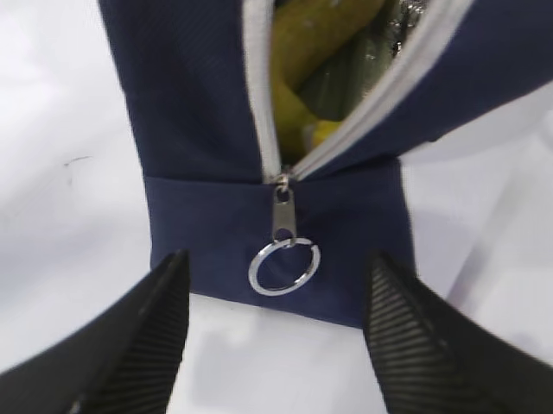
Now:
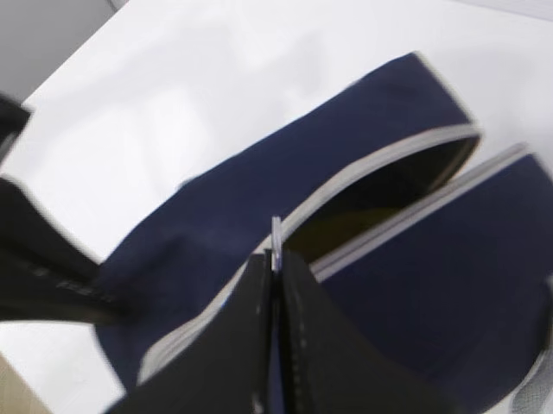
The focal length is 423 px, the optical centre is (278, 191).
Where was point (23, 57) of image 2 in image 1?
out of view
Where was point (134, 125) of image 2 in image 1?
[33, 35]
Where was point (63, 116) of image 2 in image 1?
out of view
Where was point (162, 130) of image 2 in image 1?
[65, 39]
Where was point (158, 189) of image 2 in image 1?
[43, 83]
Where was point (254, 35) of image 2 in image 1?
out of view
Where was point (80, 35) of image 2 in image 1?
out of view
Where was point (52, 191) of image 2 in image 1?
out of view
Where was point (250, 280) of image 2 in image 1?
on the gripper
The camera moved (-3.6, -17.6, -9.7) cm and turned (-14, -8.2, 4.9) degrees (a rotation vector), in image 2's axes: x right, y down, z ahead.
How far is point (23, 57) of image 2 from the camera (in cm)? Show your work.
Match in image 1: out of view, so can't triangulate
Estimated depth ≈ 67.3 cm
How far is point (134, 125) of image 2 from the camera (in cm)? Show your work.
Match in image 1: (33, 35)
Lens distortion: small
With the camera's turn undone = (33, 35) rotated by (14, 8.2, -4.9) degrees = (68, -57)
Shift in y = -57 - 125 = -182 px
Pixels from centre = -57 - 191 = -248 px
Depth = (focal length * move down - pixels from centre * move ahead) / shift = (423 * (-17.6) - (-248) * (-9.7)) / (-182) = (-7444.8 - 2405.6) / (-182) = -9850.4 / (-182) = 54.1 cm
